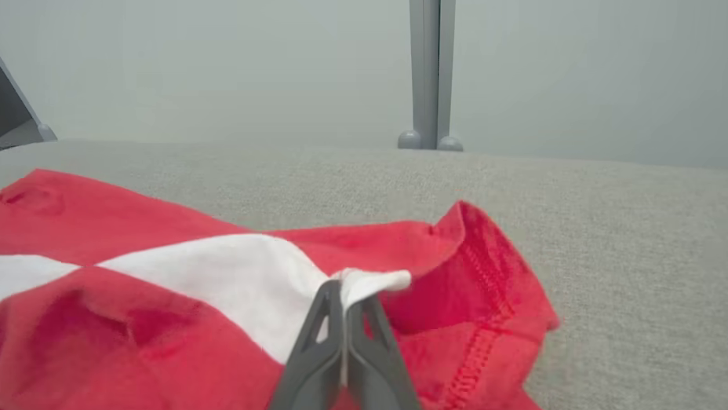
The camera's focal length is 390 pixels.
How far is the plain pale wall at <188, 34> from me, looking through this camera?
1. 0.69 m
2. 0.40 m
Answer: 1
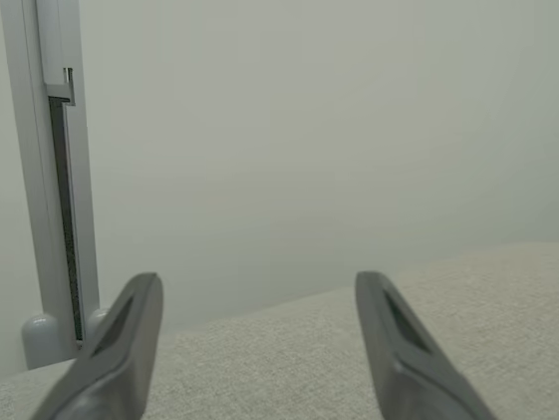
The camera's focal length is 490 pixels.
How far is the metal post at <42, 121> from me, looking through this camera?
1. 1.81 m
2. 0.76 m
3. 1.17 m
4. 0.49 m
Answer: 4
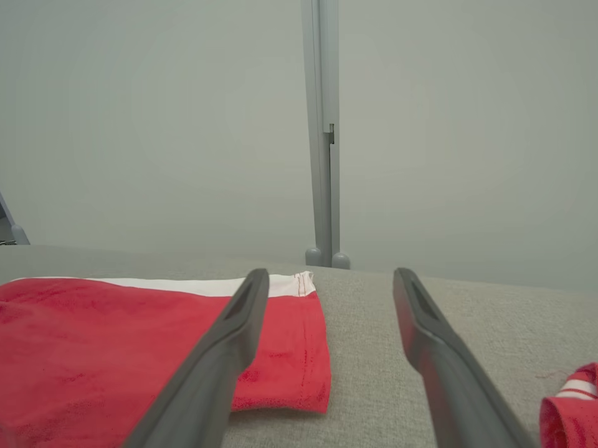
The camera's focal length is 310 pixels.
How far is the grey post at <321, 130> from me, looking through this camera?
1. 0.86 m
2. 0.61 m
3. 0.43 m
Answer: 2
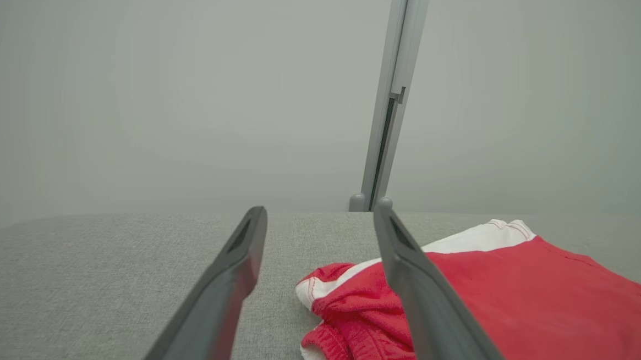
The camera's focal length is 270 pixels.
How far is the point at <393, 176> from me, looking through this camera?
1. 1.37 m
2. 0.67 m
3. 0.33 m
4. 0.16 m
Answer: 2
